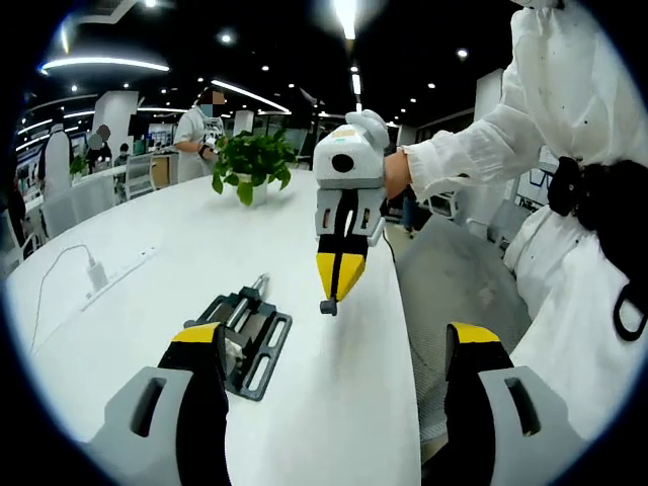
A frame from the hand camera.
Q1. Kindly provide the distance between the point at (249, 310) and the point at (486, 196). Answer in centimeters. Tell me briefly.
A1. About 257.1 cm.

Q2. Going by depth from the camera, is the point at (486, 196) the nearer one relative to the point at (199, 244)? Write 1 for yes and 0 for no.
A2. 0

Q3. How much more depth does the point at (249, 310) have than the point at (318, 400) in centimeters? Tell me briefly.
A3. by 9.2 cm

Q4. How far does the camera sit from the point at (313, 367) in centimeters? Tell me briefly.
A4. Approximately 24.0 cm.

Q5. Find the distance between the point at (376, 301) and the camera. Answer in centimeters. Tell me briefly.
A5. Maybe 38.4 cm.

